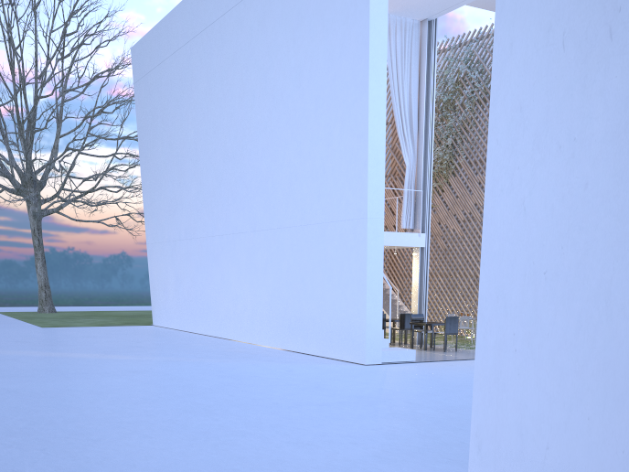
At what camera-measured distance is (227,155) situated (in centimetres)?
1111

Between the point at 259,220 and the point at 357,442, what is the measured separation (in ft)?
21.0

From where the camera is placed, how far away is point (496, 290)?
3.13m

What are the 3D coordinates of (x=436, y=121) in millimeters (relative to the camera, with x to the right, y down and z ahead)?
(1886, -1625, 13070)

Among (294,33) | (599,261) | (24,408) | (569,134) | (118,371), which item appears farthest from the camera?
(294,33)

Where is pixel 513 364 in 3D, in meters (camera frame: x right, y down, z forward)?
(0.78, 0.46, 3.00)

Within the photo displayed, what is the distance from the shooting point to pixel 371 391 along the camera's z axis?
5909 mm

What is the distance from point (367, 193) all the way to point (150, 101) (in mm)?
6970

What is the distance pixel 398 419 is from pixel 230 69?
7.07 metres

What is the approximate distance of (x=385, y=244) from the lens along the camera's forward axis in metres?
10.2

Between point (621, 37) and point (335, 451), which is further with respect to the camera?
point (335, 451)

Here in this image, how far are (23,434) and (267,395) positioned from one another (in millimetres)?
1955

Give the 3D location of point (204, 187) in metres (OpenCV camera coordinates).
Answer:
(-1.54, -0.61, 11.91)

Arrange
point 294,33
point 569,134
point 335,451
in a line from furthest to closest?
point 294,33
point 335,451
point 569,134

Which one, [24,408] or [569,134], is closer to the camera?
[569,134]

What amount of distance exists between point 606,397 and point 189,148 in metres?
10.4

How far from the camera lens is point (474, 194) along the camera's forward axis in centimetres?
1219

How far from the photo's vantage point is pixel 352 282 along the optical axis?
8.12 m

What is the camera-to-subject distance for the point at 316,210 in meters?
8.84

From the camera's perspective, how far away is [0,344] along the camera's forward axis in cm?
1023

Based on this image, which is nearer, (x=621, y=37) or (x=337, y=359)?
(x=621, y=37)

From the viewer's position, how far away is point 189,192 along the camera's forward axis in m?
12.5

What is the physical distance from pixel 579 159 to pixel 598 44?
0.33 meters
